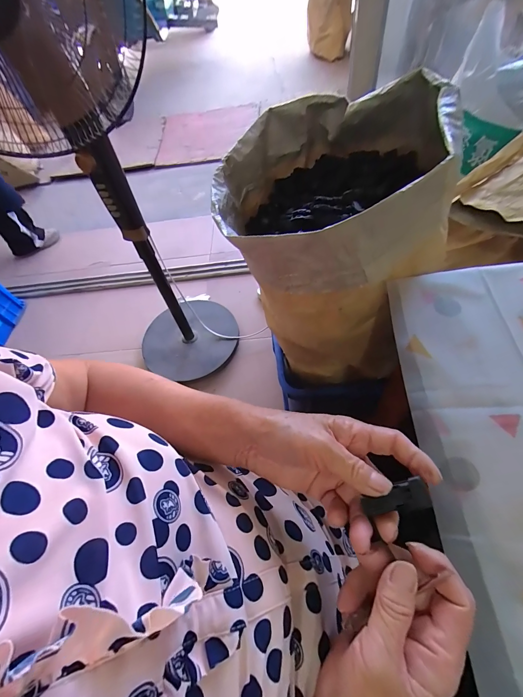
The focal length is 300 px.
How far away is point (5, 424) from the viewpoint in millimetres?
164

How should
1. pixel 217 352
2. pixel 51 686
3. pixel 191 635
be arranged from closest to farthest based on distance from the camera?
pixel 51 686 → pixel 191 635 → pixel 217 352

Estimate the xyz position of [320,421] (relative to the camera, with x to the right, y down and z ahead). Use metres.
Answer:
(0.048, 0.060, 0.247)

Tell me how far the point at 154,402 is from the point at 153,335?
0.881 metres

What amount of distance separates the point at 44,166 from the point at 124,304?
1245 mm

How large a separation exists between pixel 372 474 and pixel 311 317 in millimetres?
246

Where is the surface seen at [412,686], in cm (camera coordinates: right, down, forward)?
(8.7, 19.5, 17.4)

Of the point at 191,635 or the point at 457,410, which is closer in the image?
the point at 191,635

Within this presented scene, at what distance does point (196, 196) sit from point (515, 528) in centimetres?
174.0

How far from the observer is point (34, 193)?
76.02 inches

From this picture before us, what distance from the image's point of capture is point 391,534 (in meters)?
0.213

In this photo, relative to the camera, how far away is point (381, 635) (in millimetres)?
184

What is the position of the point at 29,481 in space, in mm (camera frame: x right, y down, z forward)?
(-122, 70, 158)

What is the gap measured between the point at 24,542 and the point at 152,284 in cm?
128.1

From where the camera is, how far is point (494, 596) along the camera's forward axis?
0.817 feet

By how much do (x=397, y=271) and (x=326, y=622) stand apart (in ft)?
1.255

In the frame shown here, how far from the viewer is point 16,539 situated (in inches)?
5.33

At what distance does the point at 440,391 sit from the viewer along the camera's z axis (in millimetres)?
339

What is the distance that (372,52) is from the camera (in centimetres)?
76.9

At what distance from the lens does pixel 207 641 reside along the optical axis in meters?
0.179

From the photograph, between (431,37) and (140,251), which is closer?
(140,251)

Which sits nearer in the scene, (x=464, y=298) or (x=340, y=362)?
(x=464, y=298)

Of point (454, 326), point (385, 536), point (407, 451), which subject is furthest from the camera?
point (454, 326)
